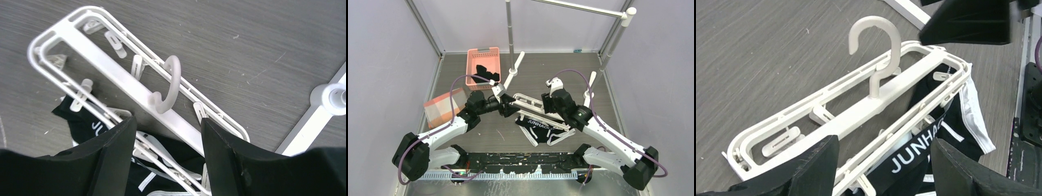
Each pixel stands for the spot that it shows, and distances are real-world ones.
What's the spatial distance between pixel [758, 159] and pixel [842, 169]? No need to be exact. 0.12 m
How far is pixel [1040, 159] located from pixel [839, 52]? No need to be exact. 0.38 m
What's the distance to pixel [955, 143] from the camera position? No need to be exact. 0.37 m
Which is the more faraway one, pixel [700, 51] or pixel [842, 169]? Pixel [700, 51]
Estimate the camera's range to pixel [905, 64]. No need to be exact. 0.45 m
What depth does the camera see pixel [1040, 159] at? No need to be exact. 0.37 m
